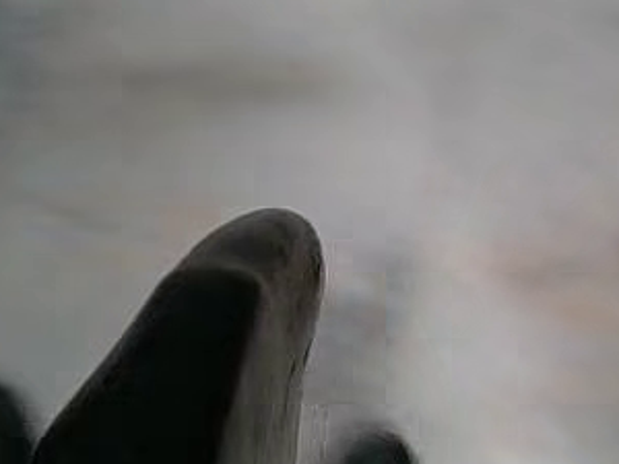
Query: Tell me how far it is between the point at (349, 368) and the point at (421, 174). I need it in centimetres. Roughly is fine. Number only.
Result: 15
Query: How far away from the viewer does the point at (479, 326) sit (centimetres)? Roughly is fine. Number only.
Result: 59
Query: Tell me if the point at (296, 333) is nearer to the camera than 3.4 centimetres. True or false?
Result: False.
